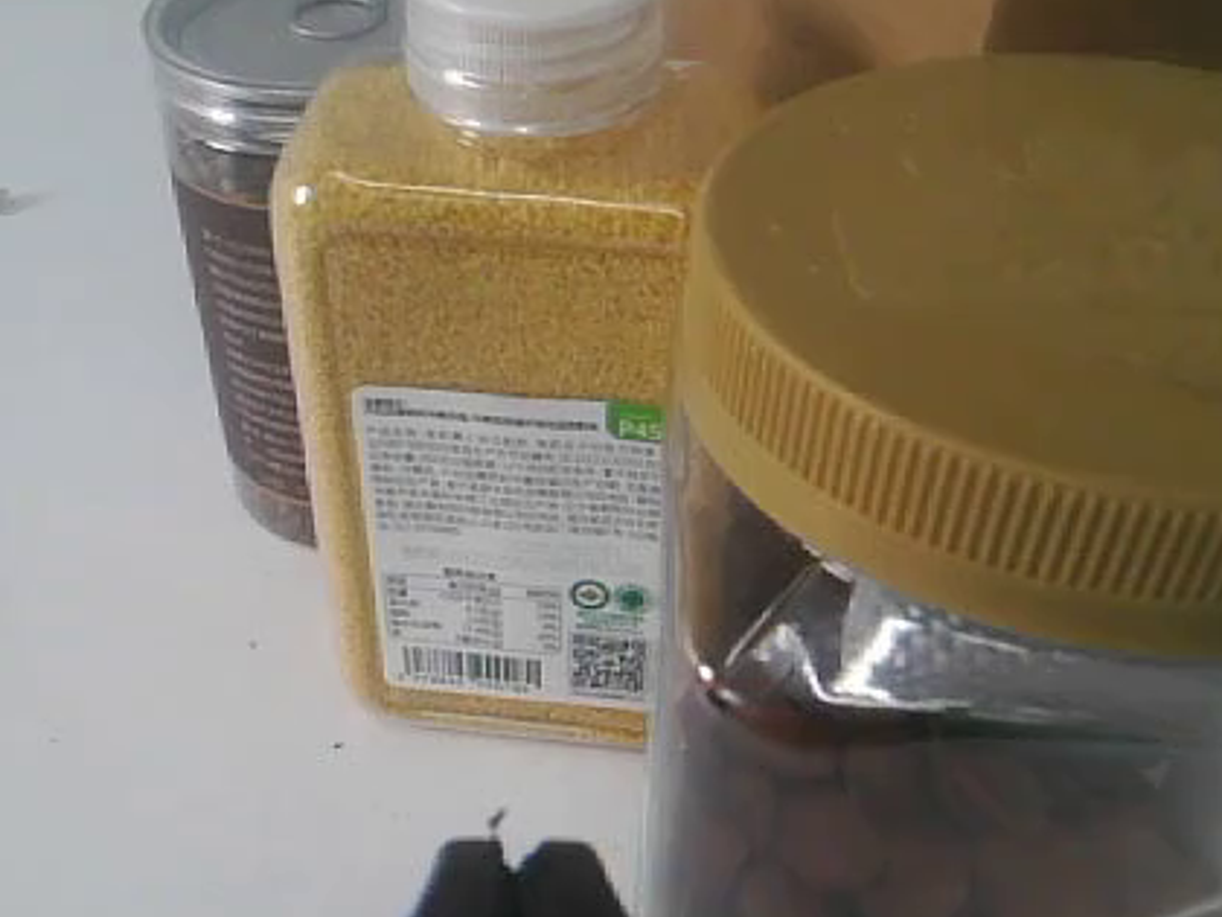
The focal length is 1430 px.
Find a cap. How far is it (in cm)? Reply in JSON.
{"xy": [533, 21], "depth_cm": 20.6}
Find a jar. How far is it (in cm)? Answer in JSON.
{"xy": [1043, 784], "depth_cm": 15.1}
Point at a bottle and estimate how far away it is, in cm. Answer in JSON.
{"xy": [481, 205], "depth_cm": 21.9}
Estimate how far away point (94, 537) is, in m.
0.363
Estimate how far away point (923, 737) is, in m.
0.149
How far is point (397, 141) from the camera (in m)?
0.225
